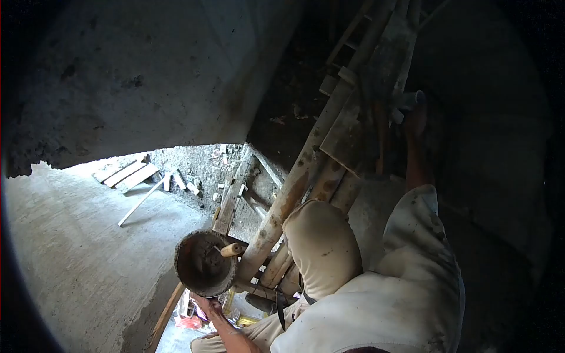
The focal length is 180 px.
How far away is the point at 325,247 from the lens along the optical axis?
10.06 inches

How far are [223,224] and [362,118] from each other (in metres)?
0.704

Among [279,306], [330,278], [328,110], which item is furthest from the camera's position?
[328,110]

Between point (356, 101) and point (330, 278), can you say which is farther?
point (356, 101)

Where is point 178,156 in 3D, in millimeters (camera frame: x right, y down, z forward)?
(-1351, -303, 2067)

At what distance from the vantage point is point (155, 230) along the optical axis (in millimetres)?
1302

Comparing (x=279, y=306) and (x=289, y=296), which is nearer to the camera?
(x=279, y=306)

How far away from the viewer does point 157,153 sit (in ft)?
6.706

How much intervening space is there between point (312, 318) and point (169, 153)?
8.059 ft

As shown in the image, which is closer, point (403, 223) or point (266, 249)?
point (403, 223)

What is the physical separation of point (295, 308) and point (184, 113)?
0.657 meters

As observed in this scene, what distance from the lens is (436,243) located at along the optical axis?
0.589ft

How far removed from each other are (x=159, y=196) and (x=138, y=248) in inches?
38.13

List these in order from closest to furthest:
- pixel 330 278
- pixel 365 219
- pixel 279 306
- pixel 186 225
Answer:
pixel 330 278 < pixel 279 306 < pixel 365 219 < pixel 186 225

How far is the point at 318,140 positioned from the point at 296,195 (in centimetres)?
20.0

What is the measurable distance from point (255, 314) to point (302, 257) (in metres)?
2.569

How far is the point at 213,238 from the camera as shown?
1.937 ft

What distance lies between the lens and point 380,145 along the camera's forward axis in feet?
1.584

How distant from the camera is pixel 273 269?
0.681 metres

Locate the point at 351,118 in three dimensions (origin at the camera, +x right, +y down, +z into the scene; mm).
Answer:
(219, -194, 522)

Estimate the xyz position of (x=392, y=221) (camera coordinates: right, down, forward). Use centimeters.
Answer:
(22.2, 8.3, 30.8)

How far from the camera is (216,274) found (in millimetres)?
618

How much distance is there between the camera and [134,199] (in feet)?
4.903
